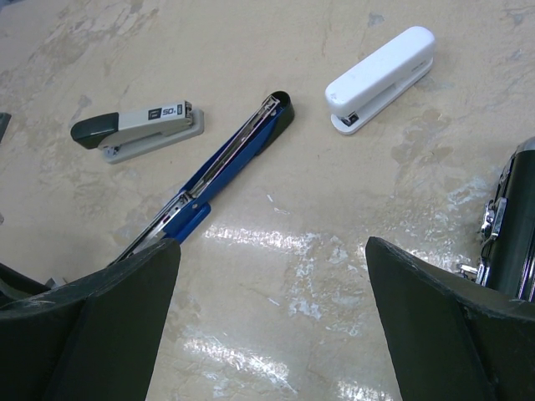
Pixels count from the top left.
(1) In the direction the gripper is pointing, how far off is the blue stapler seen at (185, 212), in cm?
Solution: around 12.7 centimetres
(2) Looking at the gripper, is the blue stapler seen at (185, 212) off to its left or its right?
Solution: left
